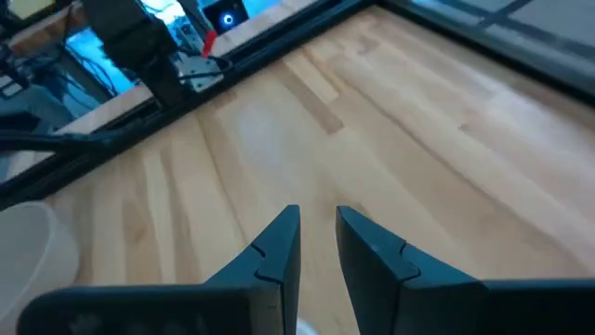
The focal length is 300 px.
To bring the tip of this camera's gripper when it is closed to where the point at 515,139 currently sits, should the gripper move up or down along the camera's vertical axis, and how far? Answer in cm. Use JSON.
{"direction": "up", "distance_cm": 4.5}

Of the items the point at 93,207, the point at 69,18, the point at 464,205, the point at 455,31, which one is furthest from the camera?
the point at 69,18

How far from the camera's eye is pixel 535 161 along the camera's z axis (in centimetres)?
27.0

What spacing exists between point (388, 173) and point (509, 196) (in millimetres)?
106

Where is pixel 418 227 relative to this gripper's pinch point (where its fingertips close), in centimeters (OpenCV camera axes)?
(9.9, 3.6, 16.0)

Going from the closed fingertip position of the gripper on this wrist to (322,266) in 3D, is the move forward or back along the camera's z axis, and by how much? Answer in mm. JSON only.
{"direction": "forward", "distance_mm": 167}

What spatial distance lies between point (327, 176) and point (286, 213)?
0.239m

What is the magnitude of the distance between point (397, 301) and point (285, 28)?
530 mm

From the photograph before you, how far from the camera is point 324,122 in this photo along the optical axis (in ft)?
1.259

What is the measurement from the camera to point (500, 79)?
0.335 metres

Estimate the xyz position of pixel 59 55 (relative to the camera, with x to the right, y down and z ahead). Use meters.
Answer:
(-1.011, -0.475, 1.280)

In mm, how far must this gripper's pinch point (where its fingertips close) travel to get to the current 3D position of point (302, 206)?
213

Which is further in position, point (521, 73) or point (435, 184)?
point (521, 73)

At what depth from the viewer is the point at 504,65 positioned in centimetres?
34.5

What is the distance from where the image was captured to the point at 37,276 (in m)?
0.300

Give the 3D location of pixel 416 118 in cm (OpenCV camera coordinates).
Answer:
(13.5, -5.4, 34.1)

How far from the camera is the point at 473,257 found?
0.242 metres

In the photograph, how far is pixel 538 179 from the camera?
0.855ft

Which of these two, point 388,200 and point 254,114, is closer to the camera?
point 388,200

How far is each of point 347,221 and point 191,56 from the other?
1.668 ft

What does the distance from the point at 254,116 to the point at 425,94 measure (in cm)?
22.7

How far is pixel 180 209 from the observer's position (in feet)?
1.225

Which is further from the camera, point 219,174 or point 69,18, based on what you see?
point 69,18

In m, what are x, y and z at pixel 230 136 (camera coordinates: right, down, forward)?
(-0.093, -0.043, 0.427)

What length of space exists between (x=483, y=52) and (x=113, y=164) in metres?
0.545

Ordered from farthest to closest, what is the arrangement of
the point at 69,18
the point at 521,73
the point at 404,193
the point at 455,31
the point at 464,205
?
the point at 69,18, the point at 455,31, the point at 521,73, the point at 404,193, the point at 464,205

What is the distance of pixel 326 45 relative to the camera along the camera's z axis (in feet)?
1.585
